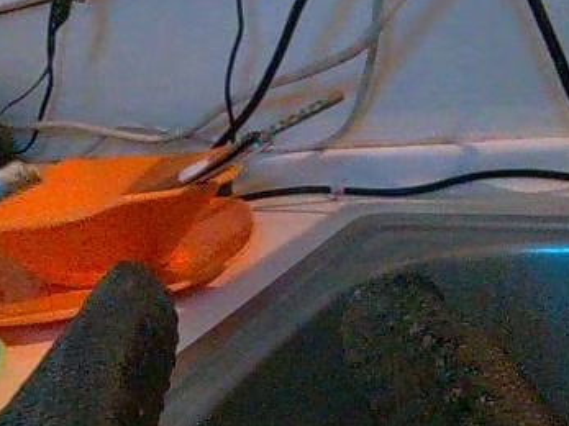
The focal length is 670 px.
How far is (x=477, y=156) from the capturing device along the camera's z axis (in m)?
0.475

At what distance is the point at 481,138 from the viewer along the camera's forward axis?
480mm

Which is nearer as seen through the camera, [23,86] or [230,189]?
[230,189]

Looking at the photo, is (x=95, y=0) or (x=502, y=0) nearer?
(x=502, y=0)

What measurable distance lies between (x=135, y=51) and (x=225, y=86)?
10.0cm

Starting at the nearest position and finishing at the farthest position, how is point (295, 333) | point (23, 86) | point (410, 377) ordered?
point (410, 377), point (295, 333), point (23, 86)

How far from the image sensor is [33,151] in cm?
66.6

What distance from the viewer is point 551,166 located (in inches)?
17.81

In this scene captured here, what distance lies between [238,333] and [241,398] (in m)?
0.040

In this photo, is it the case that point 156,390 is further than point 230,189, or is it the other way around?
point 230,189

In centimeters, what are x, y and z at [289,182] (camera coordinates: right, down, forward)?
(0.3, -2.4, 53.9)

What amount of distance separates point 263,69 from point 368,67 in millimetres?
85

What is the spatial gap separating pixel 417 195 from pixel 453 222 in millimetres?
69

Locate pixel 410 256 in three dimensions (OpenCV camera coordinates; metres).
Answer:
(0.073, 0.026, 0.395)

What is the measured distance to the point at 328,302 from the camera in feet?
1.133

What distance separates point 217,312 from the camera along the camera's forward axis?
0.342 m

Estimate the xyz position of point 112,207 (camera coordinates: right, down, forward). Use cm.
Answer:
(-8.6, -0.3, 32.5)

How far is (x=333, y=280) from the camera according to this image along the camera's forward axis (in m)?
0.373

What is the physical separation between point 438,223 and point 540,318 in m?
0.094

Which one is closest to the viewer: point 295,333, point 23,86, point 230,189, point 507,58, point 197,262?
point 295,333

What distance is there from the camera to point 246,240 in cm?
41.3

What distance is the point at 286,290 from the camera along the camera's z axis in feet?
1.188

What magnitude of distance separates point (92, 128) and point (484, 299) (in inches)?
15.38
